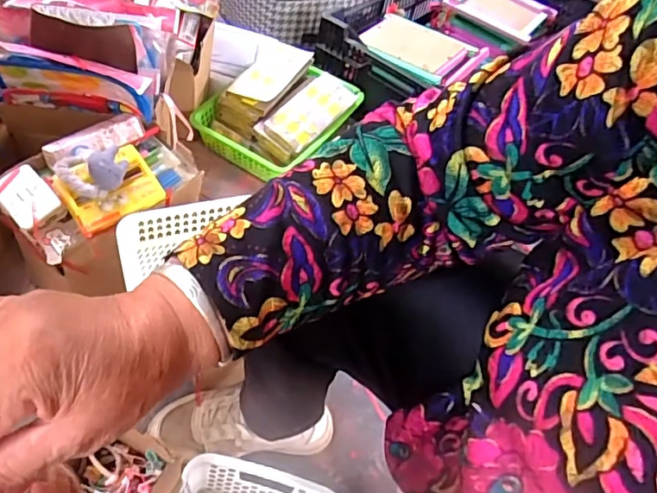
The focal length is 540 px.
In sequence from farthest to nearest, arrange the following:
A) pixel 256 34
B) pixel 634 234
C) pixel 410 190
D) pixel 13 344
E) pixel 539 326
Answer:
1. pixel 256 34
2. pixel 410 190
3. pixel 539 326
4. pixel 634 234
5. pixel 13 344

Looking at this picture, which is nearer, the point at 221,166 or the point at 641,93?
the point at 641,93

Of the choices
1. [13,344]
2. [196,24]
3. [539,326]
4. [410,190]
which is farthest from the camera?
[196,24]

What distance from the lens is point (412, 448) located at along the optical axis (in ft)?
1.366

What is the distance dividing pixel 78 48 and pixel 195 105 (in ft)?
1.199

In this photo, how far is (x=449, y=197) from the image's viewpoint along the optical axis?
1.064 feet

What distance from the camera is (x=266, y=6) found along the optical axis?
1170 mm

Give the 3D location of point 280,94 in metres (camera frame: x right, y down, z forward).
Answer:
(-0.096, -0.298, 1.042)

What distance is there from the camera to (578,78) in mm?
250

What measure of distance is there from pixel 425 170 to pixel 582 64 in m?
0.103

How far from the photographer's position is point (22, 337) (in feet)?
0.694

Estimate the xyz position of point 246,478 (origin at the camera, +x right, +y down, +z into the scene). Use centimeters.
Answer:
(-10.1, 27.4, 66.4)

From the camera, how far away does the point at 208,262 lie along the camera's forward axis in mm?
279

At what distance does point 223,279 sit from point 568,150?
0.172 meters

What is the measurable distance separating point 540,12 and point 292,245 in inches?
51.73

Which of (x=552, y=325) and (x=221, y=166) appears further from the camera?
(x=221, y=166)

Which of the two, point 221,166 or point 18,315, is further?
point 221,166

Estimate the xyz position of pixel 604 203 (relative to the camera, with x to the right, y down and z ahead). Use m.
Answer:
(0.117, -0.020, 0.253)

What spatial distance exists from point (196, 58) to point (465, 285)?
778 mm

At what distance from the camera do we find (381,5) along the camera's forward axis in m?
1.267

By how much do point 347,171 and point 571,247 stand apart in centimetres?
12.1

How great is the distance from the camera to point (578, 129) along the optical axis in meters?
0.251

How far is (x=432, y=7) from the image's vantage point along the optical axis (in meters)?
1.367
